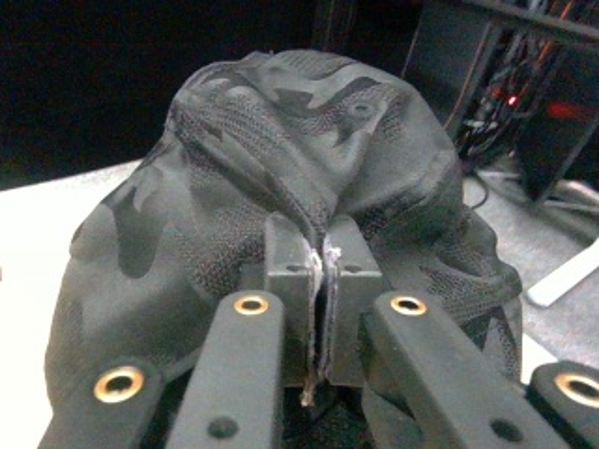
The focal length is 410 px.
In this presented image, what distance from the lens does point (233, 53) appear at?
3.816ft

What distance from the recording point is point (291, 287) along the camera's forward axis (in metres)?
0.08

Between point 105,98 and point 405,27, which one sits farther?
point 405,27

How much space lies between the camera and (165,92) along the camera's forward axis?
3.513 feet

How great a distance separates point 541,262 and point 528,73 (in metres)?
0.82

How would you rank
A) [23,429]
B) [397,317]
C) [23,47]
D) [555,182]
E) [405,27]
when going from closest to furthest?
[397,317]
[23,429]
[23,47]
[405,27]
[555,182]

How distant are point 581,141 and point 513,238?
1.356 feet

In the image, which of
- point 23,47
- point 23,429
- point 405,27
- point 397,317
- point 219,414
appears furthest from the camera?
point 405,27

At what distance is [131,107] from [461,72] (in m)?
1.00

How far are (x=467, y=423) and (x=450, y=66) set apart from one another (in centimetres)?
145.9

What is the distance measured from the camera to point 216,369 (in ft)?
0.18

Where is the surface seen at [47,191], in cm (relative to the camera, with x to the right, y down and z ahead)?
(-45.5, -5.9, 69.6)

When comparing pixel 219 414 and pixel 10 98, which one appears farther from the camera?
pixel 10 98

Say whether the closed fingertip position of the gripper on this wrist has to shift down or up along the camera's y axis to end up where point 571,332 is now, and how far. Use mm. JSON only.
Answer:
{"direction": "down", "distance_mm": 325}

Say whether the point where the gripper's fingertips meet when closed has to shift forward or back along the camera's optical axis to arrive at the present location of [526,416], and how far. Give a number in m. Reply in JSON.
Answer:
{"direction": "back", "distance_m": 0.062}

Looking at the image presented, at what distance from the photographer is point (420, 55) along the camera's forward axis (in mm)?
1364

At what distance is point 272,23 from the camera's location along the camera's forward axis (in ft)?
3.97

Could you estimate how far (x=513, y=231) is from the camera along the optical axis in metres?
1.69

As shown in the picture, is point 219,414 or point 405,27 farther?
point 405,27

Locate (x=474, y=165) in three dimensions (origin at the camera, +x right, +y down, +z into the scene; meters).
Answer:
(0.802, -0.272, 1.946)

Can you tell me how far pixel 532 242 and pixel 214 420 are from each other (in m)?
1.84

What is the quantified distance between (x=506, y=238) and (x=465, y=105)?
22.05 inches

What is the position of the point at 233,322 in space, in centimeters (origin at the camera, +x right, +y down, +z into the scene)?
(-1.1, 1.6, 6.7)

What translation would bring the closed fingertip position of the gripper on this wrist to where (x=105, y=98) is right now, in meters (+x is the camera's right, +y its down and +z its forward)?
(-0.475, -0.317, 0.847)

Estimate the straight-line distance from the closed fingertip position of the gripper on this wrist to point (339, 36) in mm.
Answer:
1470

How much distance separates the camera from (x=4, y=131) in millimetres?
839

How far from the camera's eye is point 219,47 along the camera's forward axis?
1.12 m
